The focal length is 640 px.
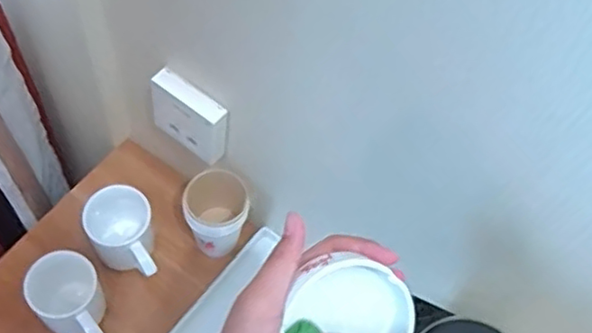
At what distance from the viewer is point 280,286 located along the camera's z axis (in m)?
0.368

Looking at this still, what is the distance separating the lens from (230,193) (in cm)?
73.4

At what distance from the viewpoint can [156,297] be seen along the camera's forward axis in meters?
0.743

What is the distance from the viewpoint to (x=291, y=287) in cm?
37.2

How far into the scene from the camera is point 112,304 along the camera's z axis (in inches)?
28.97

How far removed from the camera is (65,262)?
2.138 ft

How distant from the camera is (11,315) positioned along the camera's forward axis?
0.720 meters

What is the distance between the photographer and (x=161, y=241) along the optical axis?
783 mm
